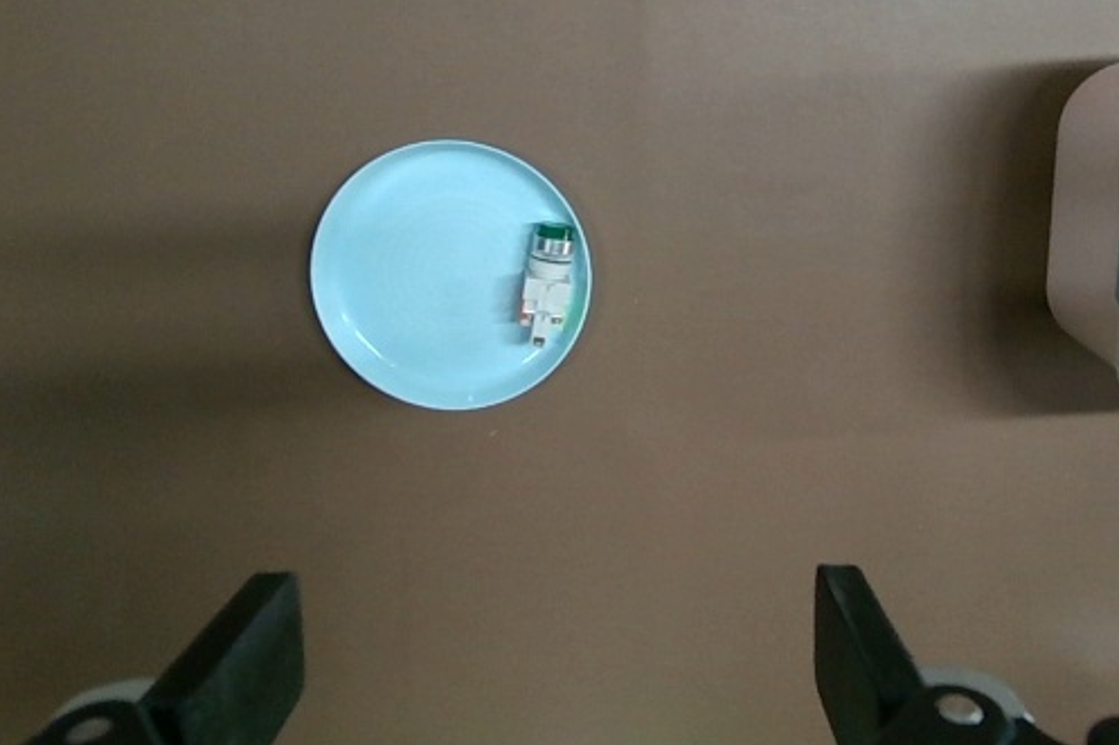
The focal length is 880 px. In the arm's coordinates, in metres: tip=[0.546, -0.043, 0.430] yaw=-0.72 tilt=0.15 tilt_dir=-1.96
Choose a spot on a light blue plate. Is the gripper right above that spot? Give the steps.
Light blue plate: at (422, 239)
Going straight down, the gripper lands at: (570, 207)
Error right in the image: about -0.101 m
Error up in the image: about -0.020 m
Image right, in the arm's axes = (cos(yaw), sin(yaw)) = (cos(-0.72), sin(-0.72)) = (0.752, -0.659)
Image up, in the arm's axes = (-sin(yaw), cos(yaw)) = (0.659, 0.752)
Move = error right * image right + error up * image up = -0.101 * (0.752, -0.659) + (-0.020) * (0.659, 0.752) = (-0.089, 0.052) m
New position = tip + move = (0.546, -0.043) + (-0.089, 0.052) = (0.457, 0.009) m
Distance to move = sqrt((-0.089)^2 + 0.052^2) = 0.103 m
Lined up (within 0.02 m)? 0.103 >= 0.02, so no
